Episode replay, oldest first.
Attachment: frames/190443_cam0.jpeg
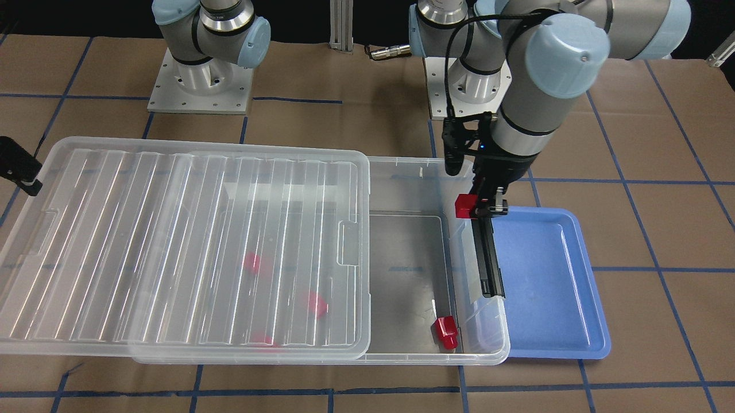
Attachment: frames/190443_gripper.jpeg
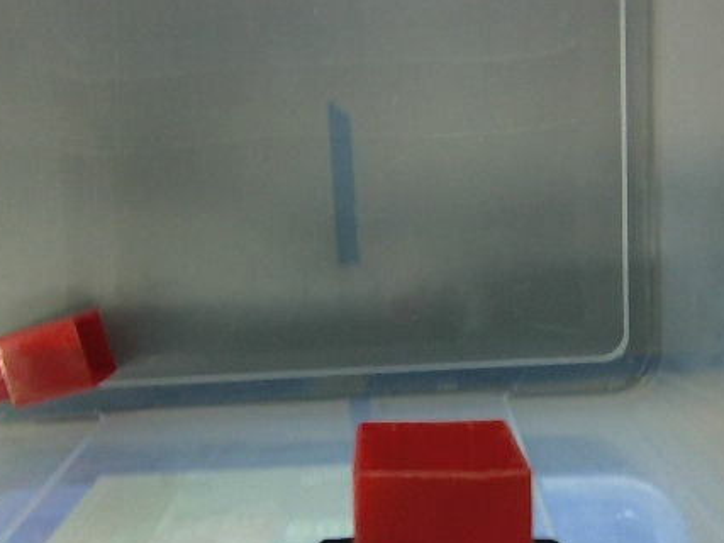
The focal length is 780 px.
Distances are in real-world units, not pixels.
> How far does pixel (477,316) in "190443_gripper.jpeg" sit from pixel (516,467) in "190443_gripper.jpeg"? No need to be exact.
~22 centimetres
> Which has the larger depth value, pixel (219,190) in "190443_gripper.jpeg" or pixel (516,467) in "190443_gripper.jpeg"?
pixel (219,190) in "190443_gripper.jpeg"
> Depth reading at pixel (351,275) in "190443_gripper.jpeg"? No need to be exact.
~36 centimetres
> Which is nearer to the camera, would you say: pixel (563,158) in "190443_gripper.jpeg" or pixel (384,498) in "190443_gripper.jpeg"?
pixel (384,498) in "190443_gripper.jpeg"
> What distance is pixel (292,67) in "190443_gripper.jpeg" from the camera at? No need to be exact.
~35 centimetres
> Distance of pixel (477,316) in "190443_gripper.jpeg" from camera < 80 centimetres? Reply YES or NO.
YES
